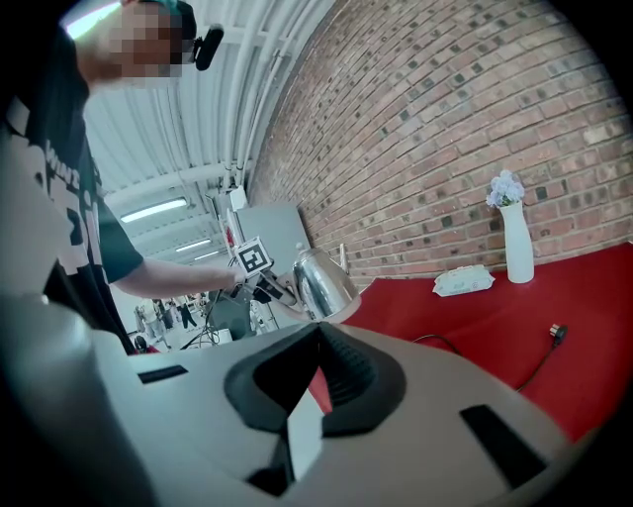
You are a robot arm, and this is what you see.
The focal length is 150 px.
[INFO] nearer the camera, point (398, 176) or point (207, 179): Point (398, 176)
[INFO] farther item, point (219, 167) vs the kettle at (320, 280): Point (219, 167)
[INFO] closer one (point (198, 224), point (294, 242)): Point (294, 242)
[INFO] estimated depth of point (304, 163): 109 centimetres
